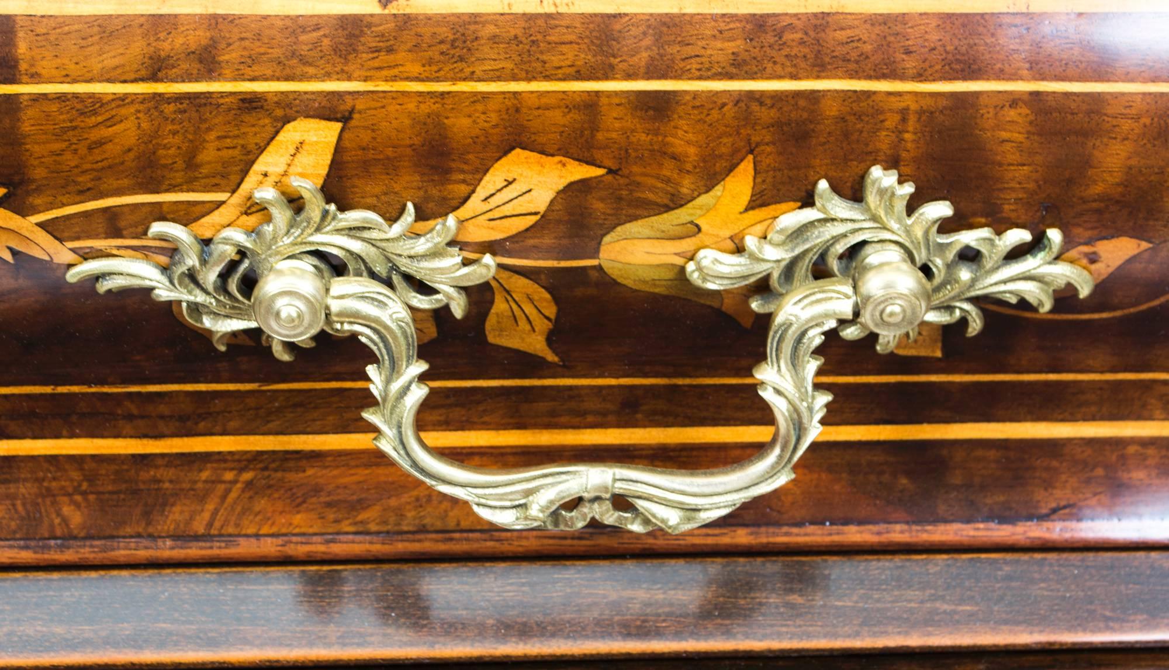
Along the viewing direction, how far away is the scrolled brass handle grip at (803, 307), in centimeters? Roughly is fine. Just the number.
21
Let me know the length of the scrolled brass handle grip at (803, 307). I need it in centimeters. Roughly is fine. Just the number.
16
